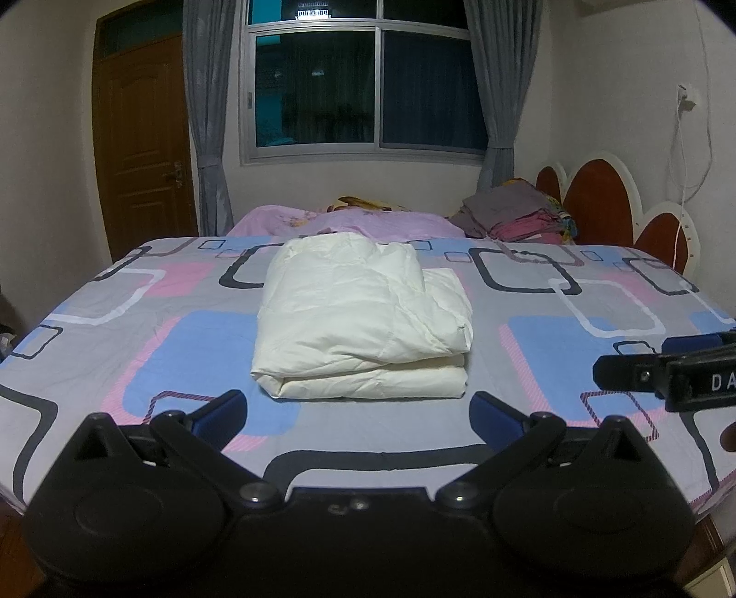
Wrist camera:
**I'm checking: the spot at (612,140) further than 0.6 m from the camera? Write 1 for yes and 0 for no.**
1

**Would the spot at (629,266) be farther from the viewpoint than the headboard? Write 1 for yes and 0 for no. Write "None" for anything that's not in the picture.**
0

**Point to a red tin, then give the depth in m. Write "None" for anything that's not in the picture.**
None

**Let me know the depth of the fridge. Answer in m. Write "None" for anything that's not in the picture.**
None

**Can you tell if the spot at (153,197) is more than 0.9 m away from the camera? Write 1 for yes and 0 for no.**
1

**dist the wooden door @ (143,143) to the spot at (587,330), in m? Write "None" for anything that's not in the picture.**
2.55 m.

